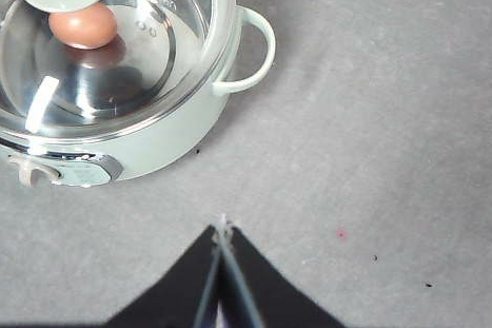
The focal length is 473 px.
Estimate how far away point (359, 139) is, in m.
0.474
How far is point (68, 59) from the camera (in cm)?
45.3
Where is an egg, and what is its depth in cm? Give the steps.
Location: (83, 27)
Edge pixels: (54, 35), (116, 21)
Span in the image = sqrt((116 - 54)^2 + (35 - 21)^2) = 64 px
Actual span: about 5.3 cm
Depth = focal length * actual span / span in the image = 473 * 5.3 / 64 = 39.2 cm
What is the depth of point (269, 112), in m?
0.479
